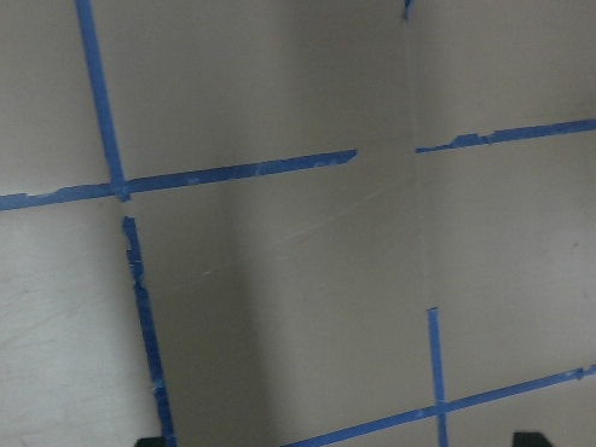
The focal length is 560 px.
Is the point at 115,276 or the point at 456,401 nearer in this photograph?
the point at 115,276

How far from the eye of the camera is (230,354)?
1.471 ft

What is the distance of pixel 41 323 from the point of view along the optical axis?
406 millimetres

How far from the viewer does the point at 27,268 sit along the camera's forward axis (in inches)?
15.68

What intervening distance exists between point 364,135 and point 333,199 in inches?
2.25

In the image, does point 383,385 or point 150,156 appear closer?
point 150,156

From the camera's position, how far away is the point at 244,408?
45.8 centimetres

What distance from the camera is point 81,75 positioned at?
1.283ft

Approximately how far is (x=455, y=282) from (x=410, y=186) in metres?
0.097

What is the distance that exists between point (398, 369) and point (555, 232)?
193 millimetres

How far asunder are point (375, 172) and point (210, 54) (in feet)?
0.518

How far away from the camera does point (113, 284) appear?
0.416 m

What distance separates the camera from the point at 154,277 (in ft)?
1.389

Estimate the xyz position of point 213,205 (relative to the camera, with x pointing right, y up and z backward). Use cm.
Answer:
(-6.5, 1.3, -42.8)

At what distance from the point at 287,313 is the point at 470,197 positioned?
0.619 ft

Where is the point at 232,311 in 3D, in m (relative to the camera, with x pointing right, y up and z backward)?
(-0.052, -0.070, -0.444)

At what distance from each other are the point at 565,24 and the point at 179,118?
13.40 inches

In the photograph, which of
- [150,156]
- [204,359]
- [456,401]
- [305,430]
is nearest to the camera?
[150,156]

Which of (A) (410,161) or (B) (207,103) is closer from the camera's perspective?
(B) (207,103)

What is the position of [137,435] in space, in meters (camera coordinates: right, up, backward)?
(-0.127, -0.168, -0.437)

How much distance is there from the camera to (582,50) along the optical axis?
1.641 feet

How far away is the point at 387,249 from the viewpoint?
1.556ft

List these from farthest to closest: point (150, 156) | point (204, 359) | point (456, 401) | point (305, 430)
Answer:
point (456, 401), point (305, 430), point (204, 359), point (150, 156)
